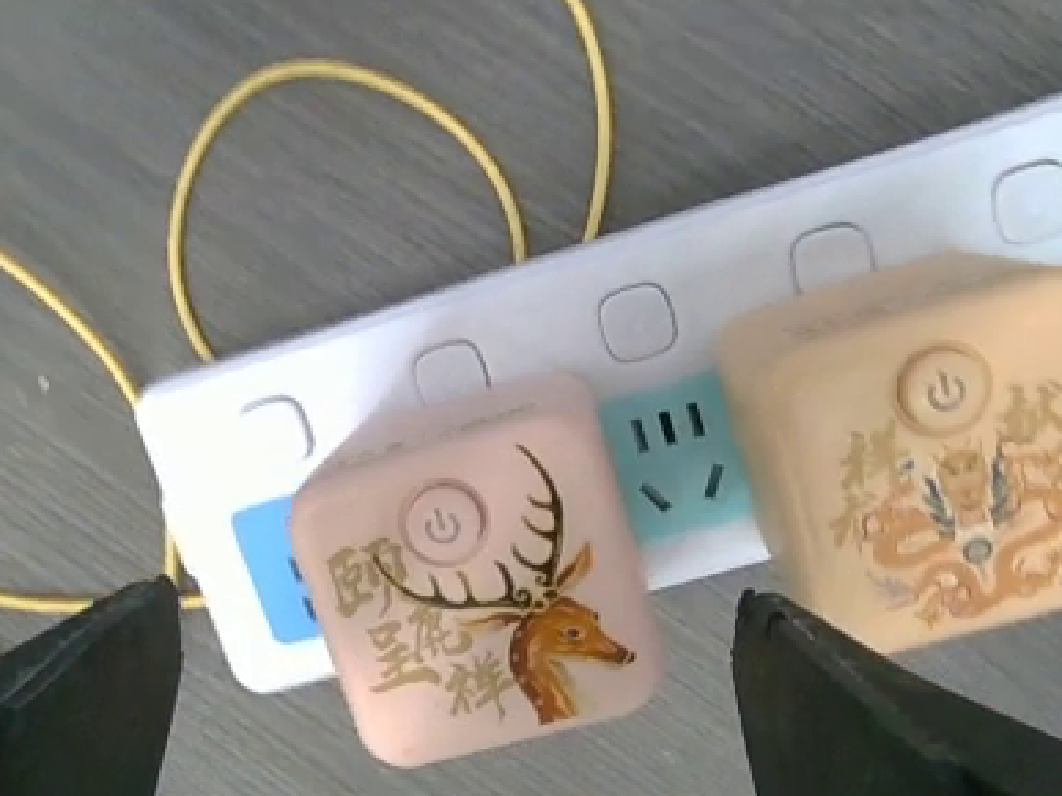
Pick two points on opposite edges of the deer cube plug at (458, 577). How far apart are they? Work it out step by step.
True size ≈ 5.6 cm
Edges: (317, 615), (630, 532)
Size in the image = √((630 - 317)² + (615 - 532)²) = 324 px
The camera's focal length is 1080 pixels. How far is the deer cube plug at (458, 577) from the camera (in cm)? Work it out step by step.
Depth = focal length · true size / size in the image = 1080 · 5.6 / 324 = 18.7 cm
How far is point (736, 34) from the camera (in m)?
0.249
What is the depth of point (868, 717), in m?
0.098
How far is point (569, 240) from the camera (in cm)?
26.1
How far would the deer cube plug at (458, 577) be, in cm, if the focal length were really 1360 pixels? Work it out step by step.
Depth = focal length · true size / size in the image = 1360 · 5.6 / 324 = 23.5 cm
